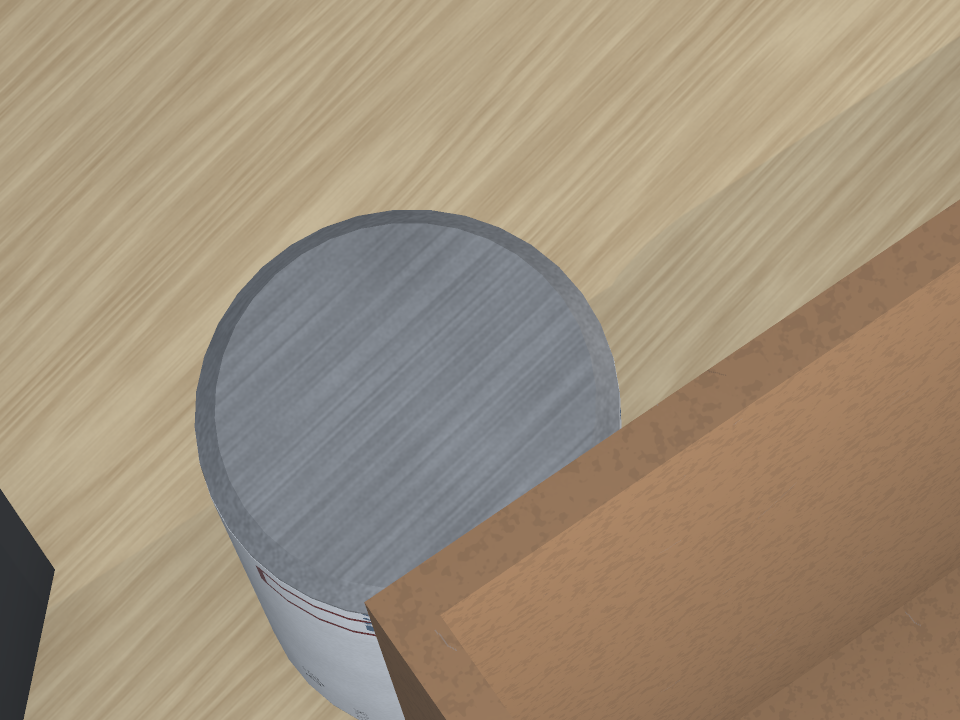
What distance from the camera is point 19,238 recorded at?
0.73 metres

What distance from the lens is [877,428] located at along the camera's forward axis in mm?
541

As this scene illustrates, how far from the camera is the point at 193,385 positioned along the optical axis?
2.350ft

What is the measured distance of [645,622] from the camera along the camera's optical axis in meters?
0.56

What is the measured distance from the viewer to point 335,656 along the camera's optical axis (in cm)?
63.4

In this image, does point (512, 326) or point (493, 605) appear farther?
point (512, 326)

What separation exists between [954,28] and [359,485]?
8.09 inches

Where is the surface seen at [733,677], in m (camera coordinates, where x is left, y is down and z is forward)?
(-0.047, 0.059, 0.644)

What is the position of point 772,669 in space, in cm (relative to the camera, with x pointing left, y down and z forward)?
(-5.6, 5.9, 66.2)

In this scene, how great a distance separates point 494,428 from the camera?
59.5cm

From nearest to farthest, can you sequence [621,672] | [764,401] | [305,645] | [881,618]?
[764,401] < [621,672] < [305,645] < [881,618]

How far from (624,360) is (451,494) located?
0.13 m

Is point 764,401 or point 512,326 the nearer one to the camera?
point 764,401

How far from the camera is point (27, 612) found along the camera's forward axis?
685mm

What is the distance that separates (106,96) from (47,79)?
0.01 m

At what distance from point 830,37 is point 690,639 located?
18.8cm

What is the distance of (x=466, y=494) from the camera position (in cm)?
59.2
